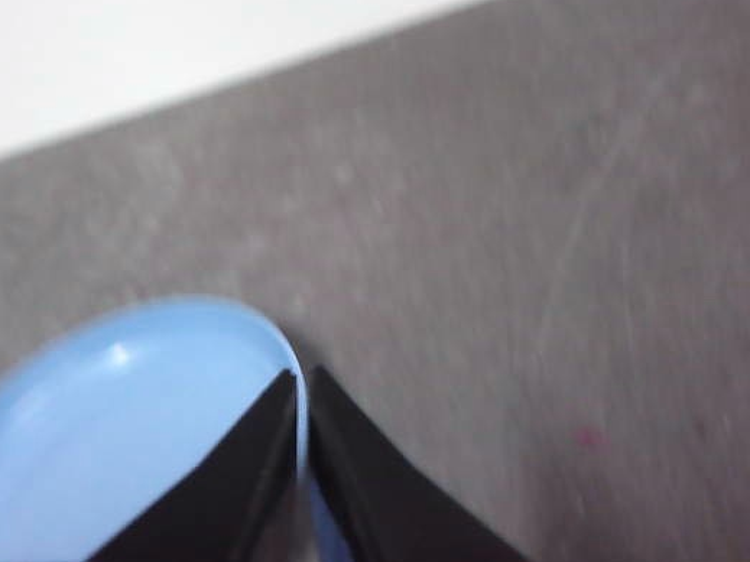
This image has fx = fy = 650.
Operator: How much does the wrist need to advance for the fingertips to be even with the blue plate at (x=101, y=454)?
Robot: 14.8 centimeters
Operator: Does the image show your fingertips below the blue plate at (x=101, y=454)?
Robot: nope
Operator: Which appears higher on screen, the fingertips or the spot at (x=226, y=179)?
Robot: the spot at (x=226, y=179)
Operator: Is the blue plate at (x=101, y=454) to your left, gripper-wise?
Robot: yep
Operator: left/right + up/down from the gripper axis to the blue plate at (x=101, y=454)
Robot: 9.4 centimeters left, 13.8 centimeters down
